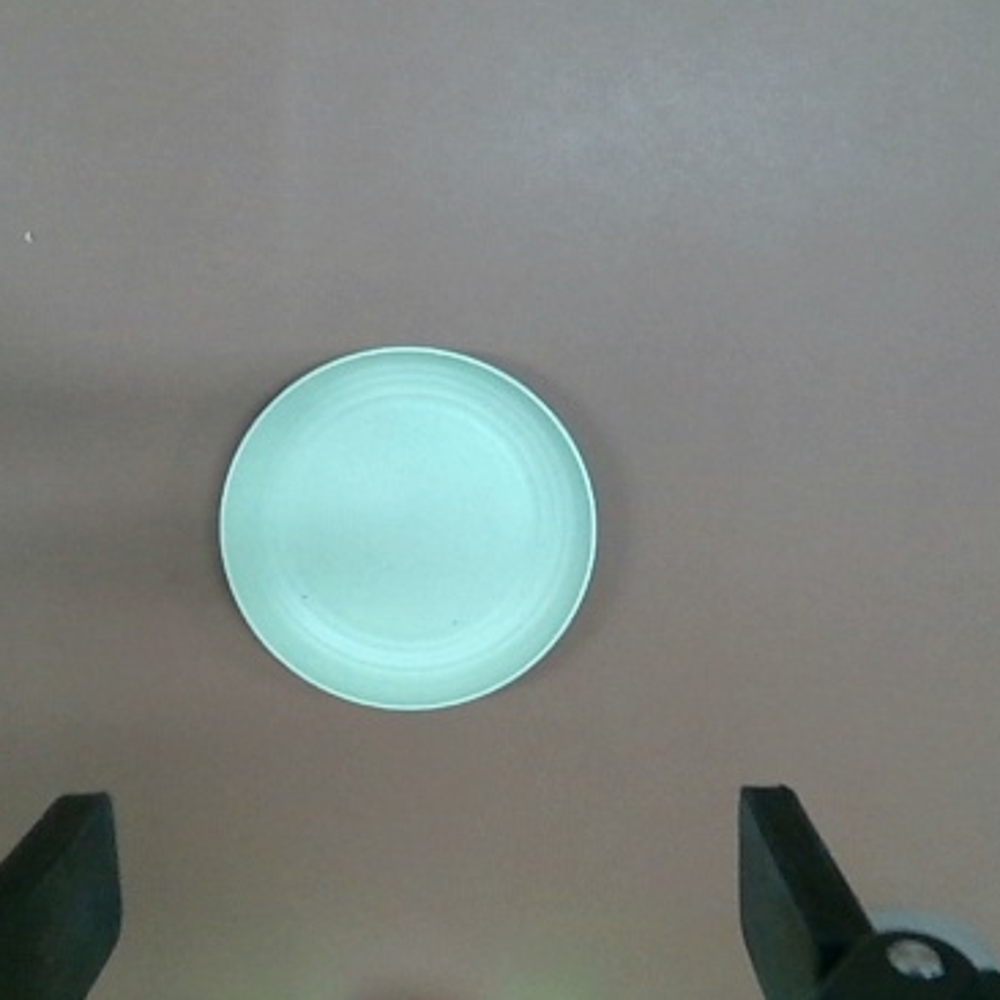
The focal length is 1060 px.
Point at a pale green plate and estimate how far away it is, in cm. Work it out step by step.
Pixel: (411, 501)
Endpoints: (222, 528), (594, 528)
Size in the image = 594 - 222 = 372 px
Real size ~ 22.3 cm
Depth = focal length * real size / size in the image = 1060 * 22.3 / 372 = 63.5 cm
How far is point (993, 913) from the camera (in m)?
0.71
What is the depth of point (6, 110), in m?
0.60
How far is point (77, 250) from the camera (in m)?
0.62
